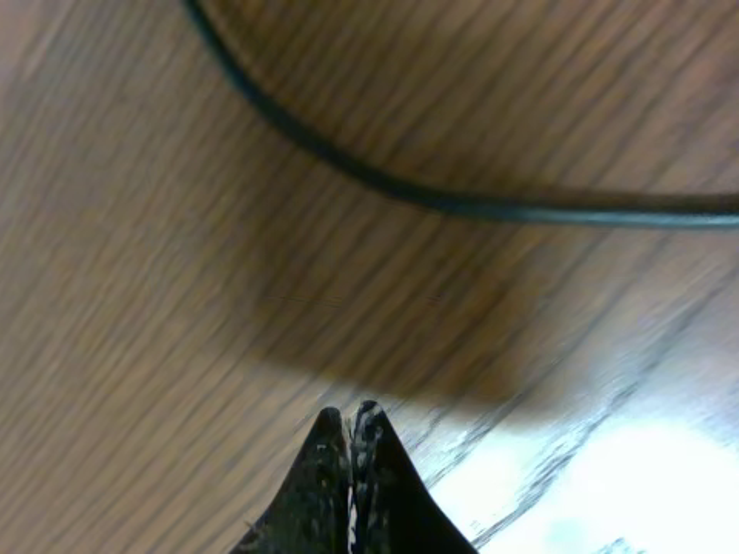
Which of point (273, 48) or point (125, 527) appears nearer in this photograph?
point (273, 48)

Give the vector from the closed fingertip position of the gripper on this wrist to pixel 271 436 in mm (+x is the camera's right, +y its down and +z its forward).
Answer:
(-18, 6, 30)

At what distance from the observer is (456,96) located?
0.339ft

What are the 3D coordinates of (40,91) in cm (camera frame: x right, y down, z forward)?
(-8.6, -4.9, 12.4)

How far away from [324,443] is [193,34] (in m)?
0.096

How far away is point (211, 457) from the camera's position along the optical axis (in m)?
0.130

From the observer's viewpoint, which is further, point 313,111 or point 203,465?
point 203,465

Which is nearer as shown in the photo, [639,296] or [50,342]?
[639,296]

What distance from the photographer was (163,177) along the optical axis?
0.395 ft

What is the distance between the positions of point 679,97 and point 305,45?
0.244 feet

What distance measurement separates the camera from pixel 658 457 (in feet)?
0.347

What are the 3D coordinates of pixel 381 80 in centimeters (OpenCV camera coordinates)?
(0.2, -4.2, 10.6)

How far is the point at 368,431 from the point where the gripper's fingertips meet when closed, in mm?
12

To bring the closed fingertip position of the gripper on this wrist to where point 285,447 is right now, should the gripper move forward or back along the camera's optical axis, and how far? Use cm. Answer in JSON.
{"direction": "forward", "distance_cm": 3.0}

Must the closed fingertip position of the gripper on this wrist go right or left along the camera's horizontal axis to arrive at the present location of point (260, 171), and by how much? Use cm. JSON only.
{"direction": "left", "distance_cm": 1.9}

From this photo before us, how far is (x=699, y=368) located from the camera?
0.102 meters

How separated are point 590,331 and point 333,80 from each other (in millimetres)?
76

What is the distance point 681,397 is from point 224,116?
0.377 ft

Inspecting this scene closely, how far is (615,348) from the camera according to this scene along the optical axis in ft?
0.342

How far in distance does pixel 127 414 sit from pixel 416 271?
0.090 meters

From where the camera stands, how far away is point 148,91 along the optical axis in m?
0.118

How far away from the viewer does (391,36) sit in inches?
4.10

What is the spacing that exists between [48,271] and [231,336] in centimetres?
5.8

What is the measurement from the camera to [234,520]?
131 mm

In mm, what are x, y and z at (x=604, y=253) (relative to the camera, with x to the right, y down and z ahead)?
(46, -5, 102)
